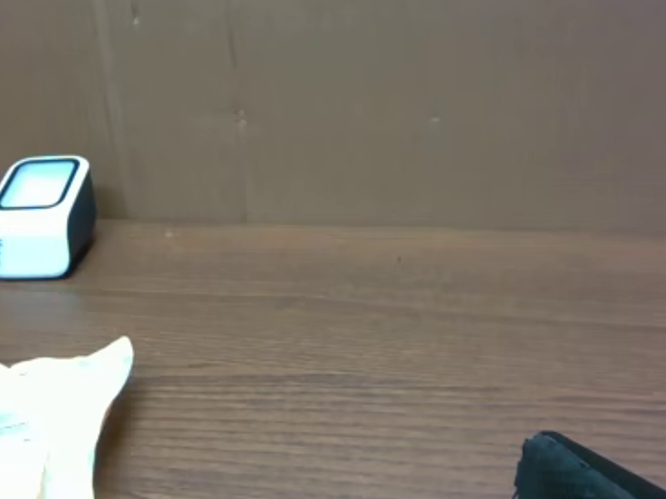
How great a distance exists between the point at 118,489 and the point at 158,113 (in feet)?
1.35

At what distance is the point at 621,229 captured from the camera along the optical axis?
60.9 cm

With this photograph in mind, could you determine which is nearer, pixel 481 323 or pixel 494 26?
pixel 481 323

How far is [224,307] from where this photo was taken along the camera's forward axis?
48.8cm

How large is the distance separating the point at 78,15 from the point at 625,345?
1.871 ft

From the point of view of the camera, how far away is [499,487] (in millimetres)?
327

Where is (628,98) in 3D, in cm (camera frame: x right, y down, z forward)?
(25.6, -13.3, 55.8)

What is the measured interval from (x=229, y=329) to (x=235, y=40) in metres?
0.29

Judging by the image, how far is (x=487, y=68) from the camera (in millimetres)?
558

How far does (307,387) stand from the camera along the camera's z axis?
0.40 m

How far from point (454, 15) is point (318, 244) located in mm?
243

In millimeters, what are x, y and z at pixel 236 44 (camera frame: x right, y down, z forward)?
(-95, -202, 570)

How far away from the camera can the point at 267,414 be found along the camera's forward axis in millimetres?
373

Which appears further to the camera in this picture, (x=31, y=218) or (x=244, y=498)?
(x=31, y=218)

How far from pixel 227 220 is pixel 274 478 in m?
0.38

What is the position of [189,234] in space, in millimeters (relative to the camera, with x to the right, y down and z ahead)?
(-155, -16, 619)

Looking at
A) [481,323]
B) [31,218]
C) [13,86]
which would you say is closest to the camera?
[481,323]

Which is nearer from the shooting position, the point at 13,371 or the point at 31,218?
the point at 13,371

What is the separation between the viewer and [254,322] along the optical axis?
46.8cm

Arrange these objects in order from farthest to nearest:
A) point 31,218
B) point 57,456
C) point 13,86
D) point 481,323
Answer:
1. point 13,86
2. point 31,218
3. point 481,323
4. point 57,456

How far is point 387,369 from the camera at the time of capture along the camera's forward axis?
1.363ft

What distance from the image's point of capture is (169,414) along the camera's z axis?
370mm

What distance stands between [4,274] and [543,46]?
53.5 cm
